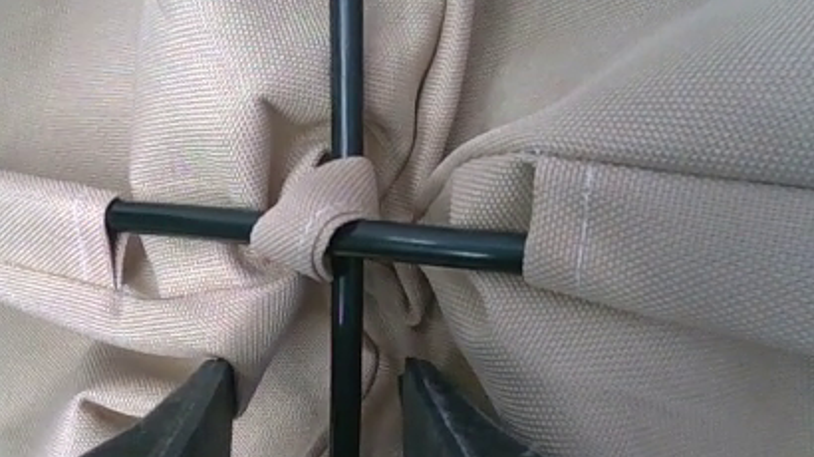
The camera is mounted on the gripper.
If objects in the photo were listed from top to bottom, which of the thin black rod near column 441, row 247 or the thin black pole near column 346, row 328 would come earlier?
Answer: The thin black rod
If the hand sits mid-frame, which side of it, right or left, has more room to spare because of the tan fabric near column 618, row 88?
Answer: Left
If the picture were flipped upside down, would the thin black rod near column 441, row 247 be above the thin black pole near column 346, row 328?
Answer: No
